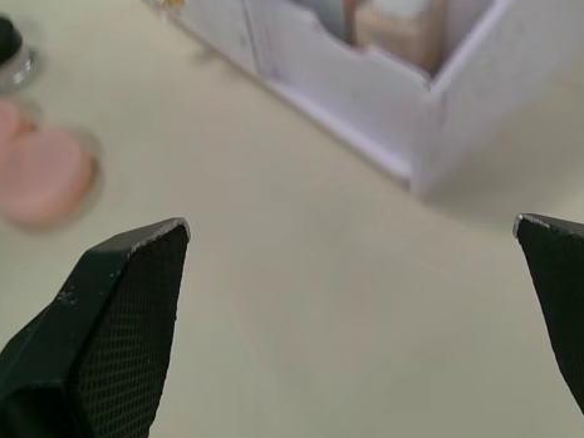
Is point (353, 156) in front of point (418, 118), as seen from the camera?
Nope

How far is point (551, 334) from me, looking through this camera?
9 centimetres

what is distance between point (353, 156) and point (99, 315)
21 centimetres

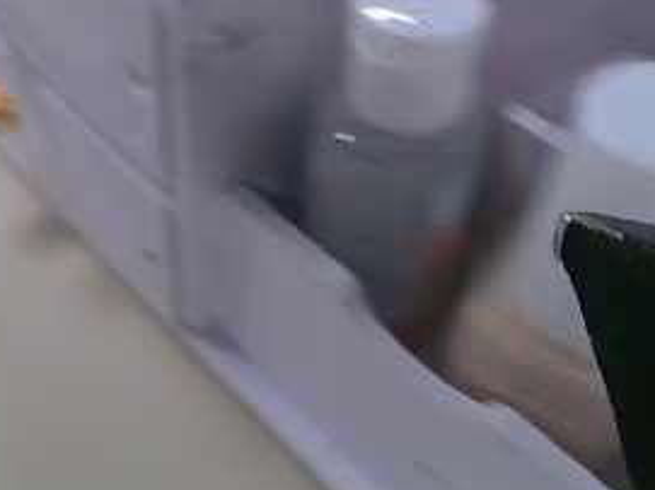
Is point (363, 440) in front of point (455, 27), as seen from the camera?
Nope

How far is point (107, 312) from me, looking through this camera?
25 centimetres

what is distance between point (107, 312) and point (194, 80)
10 centimetres

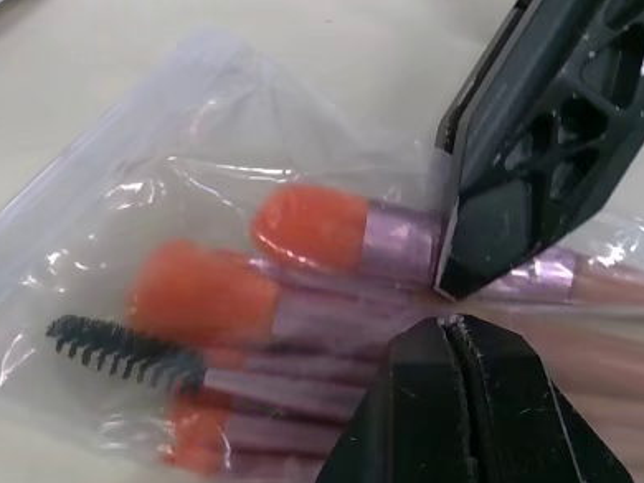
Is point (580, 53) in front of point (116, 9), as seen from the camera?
Yep

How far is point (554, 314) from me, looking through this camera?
11 centimetres

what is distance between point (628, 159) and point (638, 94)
1 centimetre

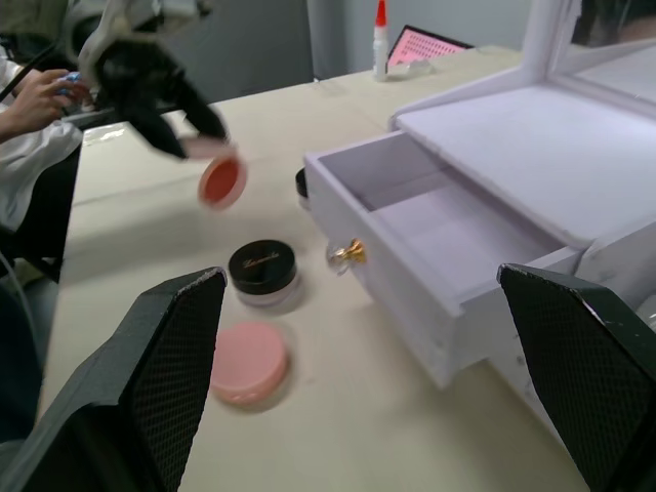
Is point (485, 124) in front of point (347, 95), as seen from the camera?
Yep

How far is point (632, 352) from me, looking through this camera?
6 centimetres

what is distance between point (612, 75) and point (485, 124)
12 centimetres

